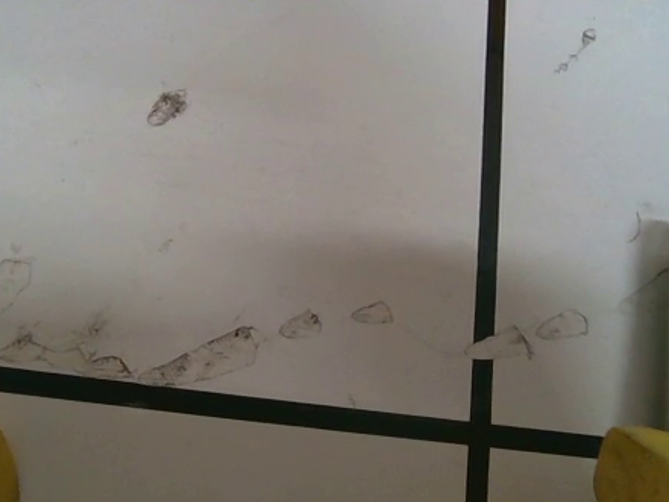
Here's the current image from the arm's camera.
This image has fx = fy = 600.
Camera-to-surface at (166,395) range? Use inches. Round it. Reply in plain English. 4 in from the camera.
Distance of the surface at (279,156) from the lens? Use inches. Round it. Reply in plain English. The camera is 4 in from the surface at (279,156).
Find the depth of the surface at (129,219). Use inches. Round it. Reply in plain English. Close to 4 in.
Let me check the distance from the surface at (668,296) to the surface at (598,38). Use inches. Round it. Reply in plain English. 2 in or so.
What distance is there between the surface at (166,395) and the surface at (279,156)? Use inches. Round it. Reply in plain English. Somewhere around 2 in.
